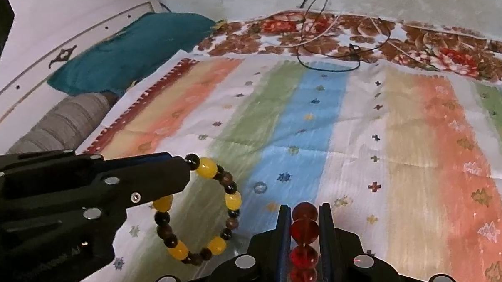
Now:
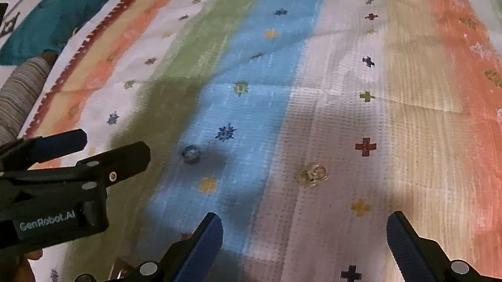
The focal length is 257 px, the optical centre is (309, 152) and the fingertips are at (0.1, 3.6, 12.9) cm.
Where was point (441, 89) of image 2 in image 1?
[423, 153]
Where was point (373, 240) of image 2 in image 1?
[380, 237]
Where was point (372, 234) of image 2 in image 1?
[379, 234]
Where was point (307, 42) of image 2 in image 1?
[335, 125]
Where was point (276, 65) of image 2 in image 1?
[316, 138]
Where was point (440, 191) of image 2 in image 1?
[422, 212]
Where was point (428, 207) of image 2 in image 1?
[414, 221]
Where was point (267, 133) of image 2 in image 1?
[312, 179]
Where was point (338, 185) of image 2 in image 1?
[358, 207]
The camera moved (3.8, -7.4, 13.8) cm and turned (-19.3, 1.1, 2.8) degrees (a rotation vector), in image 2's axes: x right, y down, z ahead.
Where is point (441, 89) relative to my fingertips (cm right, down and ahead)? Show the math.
Same point in image 1: (423, 153)
Lens distortion: too large to triangulate
Depth ≈ 26.7 cm
Right of the camera ≈ 15.6 cm
Down from the camera ≈ -7.5 cm
From the fingertips = (right, down, depth) − fingertips = (15.6, -7.5, 26.7) − (0.1, 3.6, 12.9) = (15.5, -11.1, 13.8) cm
Is that point where the fingertips would close? no
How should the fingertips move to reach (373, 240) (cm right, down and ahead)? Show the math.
Same point in image 1: (380, 237)
Lens distortion: small
With the camera's turn undone = (380, 237) rotated by (19.3, -1.1, -2.8) degrees = (373, 144)
Parallax in y = 144 − 240 = -96 px
Pixels from centre = 144 − 152 = -8 px
Depth = (focal length × move down − pixels from centre × move ahead) / parallax = (257 × (-7.4) − (-8) × 13.8) / (-96) = (-1901.8 − (-110.4)) / (-96) = -1791.4 / (-96) = 18.7 cm
Right of the camera ≈ 5.0 cm
Down from the camera ≈ 6.8 cm
From the fingertips = (right, down, depth) − fingertips = (5.0, 6.8, 18.7) − (0.1, 3.6, 12.9) = (4.9, 3.2, 5.8) cm
Is that point where the fingertips would close? no
